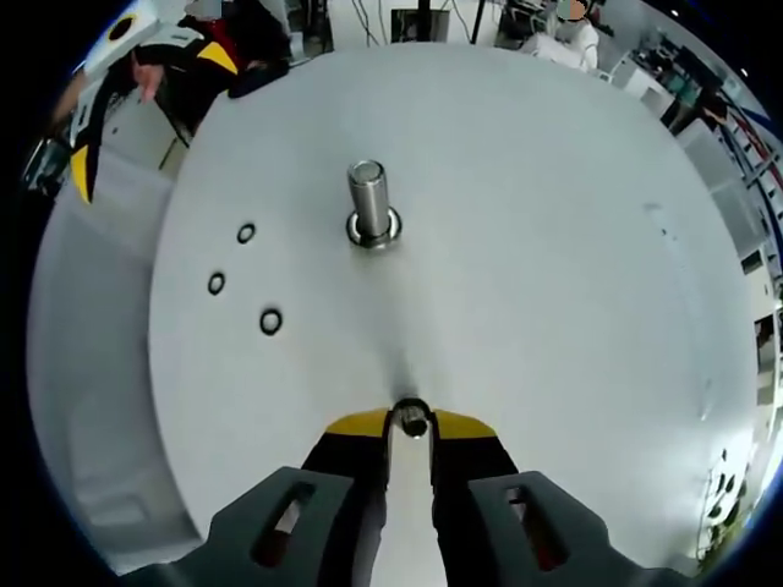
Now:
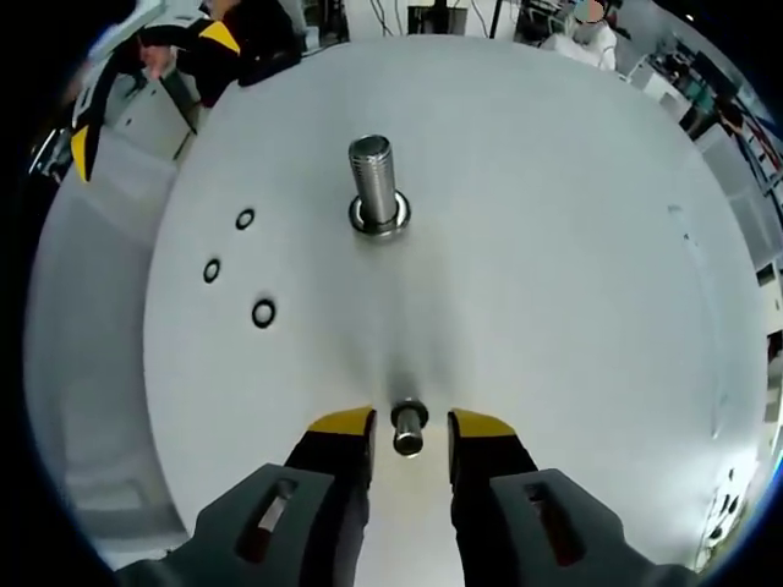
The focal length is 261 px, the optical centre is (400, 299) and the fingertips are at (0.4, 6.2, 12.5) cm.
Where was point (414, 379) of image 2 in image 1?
[410, 381]
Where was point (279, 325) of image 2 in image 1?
[285, 333]
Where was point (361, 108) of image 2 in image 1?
[352, 122]
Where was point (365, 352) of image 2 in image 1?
[365, 358]
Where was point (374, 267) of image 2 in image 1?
[371, 277]
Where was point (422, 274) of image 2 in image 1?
[415, 282]
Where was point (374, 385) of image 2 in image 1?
[376, 388]
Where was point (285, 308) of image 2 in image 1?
[291, 317]
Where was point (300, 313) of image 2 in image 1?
[304, 322]
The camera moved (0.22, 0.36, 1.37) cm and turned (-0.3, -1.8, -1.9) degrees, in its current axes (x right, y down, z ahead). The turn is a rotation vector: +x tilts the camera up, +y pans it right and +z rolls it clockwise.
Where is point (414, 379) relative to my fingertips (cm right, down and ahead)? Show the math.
In image 1: (410, 381)
Lens distortion: small
Without the rotation = (410, 381) rotated by (0.3, 1.8, 1.9) degrees = (415, 380)
Disparity in x = 415 - 414 = 1 px, too small to triangulate
Estimated depth ~ 13.2 cm
Right of the camera ~ 0.7 cm
Down from the camera ~ 4.2 cm
From the fingertips = (right, down, depth) - fingertips = (0.7, 4.2, 13.2) - (0.4, 6.2, 12.5) = (0.3, -2.0, 0.7) cm
Between the fingers? no
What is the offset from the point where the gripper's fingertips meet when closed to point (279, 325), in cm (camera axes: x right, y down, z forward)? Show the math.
In image 1: (285, 333)
Lens distortion: small
Without the rotation = (285, 333) rotated by (0.3, 1.8, 1.9) degrees = (294, 328)
Disparity in x = 294 - 279 = 15 px
Pixels from centre = 294 - 400 = -106 px
Depth = (focal length * move right - pixels from centre * move ahead) / disparity = (261 * 0.22 - (-106) * 1.37) / 15 = (57.42 - (-145.22)) / 15 = 202.64 / 15 = 13.5 cm
Right of the camera ~ -6.8 cm
Down from the camera ~ 1.4 cm
From the fingertips = (right, down, depth) - fingertips = (-6.8, 1.4, 13.5) - (0.4, 6.2, 12.5) = (-7.2, -4.8, 1.0) cm
Between the fingers? no
